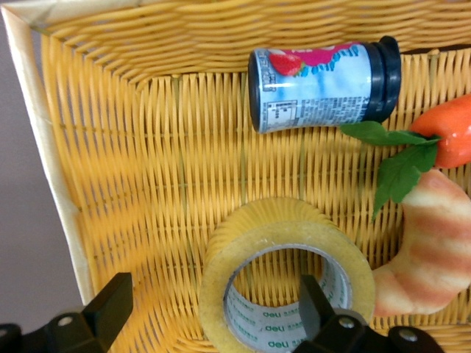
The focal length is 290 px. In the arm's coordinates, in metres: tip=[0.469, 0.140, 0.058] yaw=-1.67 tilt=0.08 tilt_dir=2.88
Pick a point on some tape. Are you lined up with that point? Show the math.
Tape: pixel (266, 226)
Spot straight below the gripper: (219, 273)
Offset right in the picture ≈ 0.028 m
Offset up in the picture ≈ 0.030 m
Picture right, in the arm's axes = (cos(yaw), sin(yaw)) = (cos(-1.67), sin(-1.67)) = (-0.099, -0.995)
Picture up, in the arm's axes = (-sin(yaw), cos(yaw)) = (0.995, -0.099)
Move = offset right * picture right + offset up * picture up = 0.028 * (-0.099, -0.995) + 0.030 * (0.995, -0.099) = (0.027, -0.031) m
New position = tip + move = (0.469, 0.140) + (0.027, -0.031) = (0.496, 0.109) m
Length of the move = sqrt(0.027^2 + (-0.031)^2) = 0.041 m
Lined up (within 0.02 m)? 0.041 >= 0.02, so no
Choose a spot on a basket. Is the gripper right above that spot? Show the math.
Basket: pixel (152, 152)
Spot straight below the gripper: (219, 273)
Offset right in the picture ≈ -0.049 m
Offset up in the picture ≈ 0.069 m
Picture right, in the arm's axes = (cos(yaw), sin(yaw)) = (cos(-1.67), sin(-1.67)) = (-0.099, -0.995)
Picture up, in the arm's axes = (-sin(yaw), cos(yaw)) = (0.995, -0.099)
Move = offset right * picture right + offset up * picture up = -0.049 * (-0.099, -0.995) + 0.069 * (0.995, -0.099) = (0.074, 0.042) m
New position = tip + move = (0.469, 0.140) + (0.074, 0.042) = (0.543, 0.182) m
Length of the move = sqrt(0.074^2 + 0.042^2) = 0.085 m
Lined up (within 0.02 m)? 0.085 >= 0.02, so no
